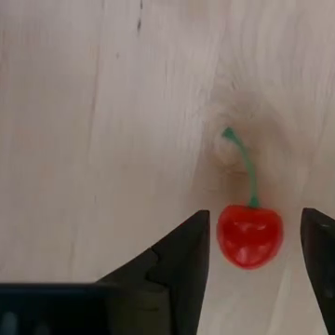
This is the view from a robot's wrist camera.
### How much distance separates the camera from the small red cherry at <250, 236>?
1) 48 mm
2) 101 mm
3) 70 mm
2) 101 mm

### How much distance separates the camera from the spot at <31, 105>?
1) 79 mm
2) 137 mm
2) 137 mm

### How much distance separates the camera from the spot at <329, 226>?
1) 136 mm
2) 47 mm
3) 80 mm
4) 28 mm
3) 80 mm

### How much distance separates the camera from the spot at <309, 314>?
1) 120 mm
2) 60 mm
1) 120 mm

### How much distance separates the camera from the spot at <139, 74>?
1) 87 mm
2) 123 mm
2) 123 mm

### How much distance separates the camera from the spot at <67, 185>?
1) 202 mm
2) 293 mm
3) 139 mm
3) 139 mm

